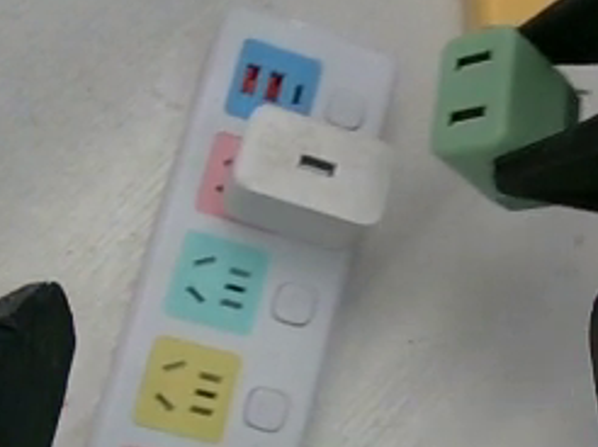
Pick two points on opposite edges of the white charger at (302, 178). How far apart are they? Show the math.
Actual size ≈ 5.3 cm
Edge pixels: (237, 157), (383, 204)
Size in pixels = √((383 - 237)² + (204 - 157)²) = 153 px
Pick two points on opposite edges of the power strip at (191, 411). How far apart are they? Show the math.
Actual size ≈ 7.4 cm
Edge pixels: (108, 390), (299, 438)
Size in pixels = √((299 - 108)² + (438 - 390)²) = 197 px
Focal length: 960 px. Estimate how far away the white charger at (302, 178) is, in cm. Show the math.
Depth = focal length · actual size / size in pixels = 960 · 5.3 / 153 = 33.3 cm
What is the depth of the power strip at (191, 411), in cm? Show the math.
Depth = focal length · actual size / size in pixels = 960 · 7.4 / 197 = 36.1 cm
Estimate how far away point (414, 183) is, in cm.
43.3
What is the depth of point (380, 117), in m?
0.401
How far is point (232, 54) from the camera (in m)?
0.390
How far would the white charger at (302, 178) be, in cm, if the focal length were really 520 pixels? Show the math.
Depth = focal length · actual size / size in pixels = 520 · 5.3 / 153 = 18.0 cm
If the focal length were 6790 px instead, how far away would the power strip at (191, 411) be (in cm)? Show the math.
Depth = focal length · actual size / size in pixels = 6790 · 7.4 / 197 = 255.1 cm
